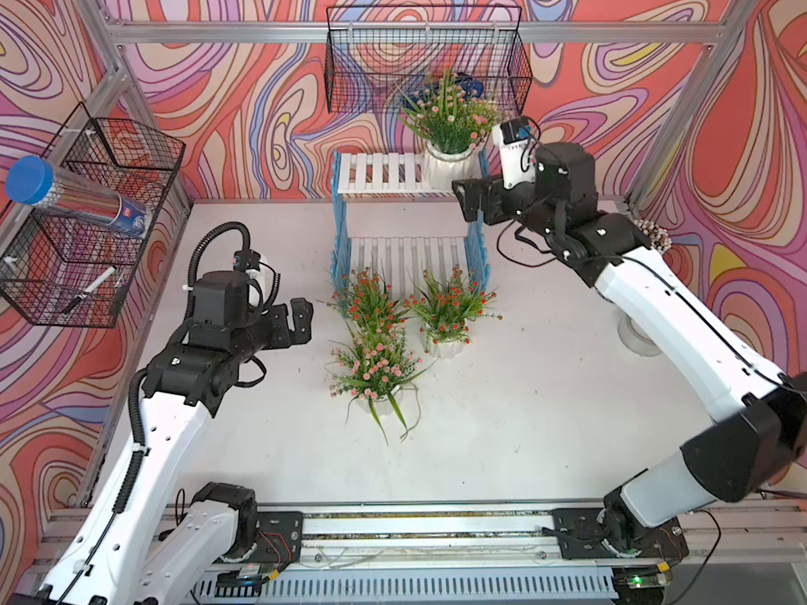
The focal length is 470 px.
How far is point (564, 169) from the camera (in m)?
0.54
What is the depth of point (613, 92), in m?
1.04
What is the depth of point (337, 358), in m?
0.81
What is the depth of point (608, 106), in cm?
106.3
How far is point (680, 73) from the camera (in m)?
1.00
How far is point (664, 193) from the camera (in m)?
1.15
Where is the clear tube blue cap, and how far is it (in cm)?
(32, 180), 63.8 cm
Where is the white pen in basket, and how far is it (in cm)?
(110, 271), 76.3 cm
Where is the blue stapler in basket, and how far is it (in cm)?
(470, 86), 87.2 cm
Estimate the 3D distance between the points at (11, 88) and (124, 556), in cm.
66.9
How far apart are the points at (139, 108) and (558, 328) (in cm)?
101.8
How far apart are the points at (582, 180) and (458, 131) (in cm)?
26.3
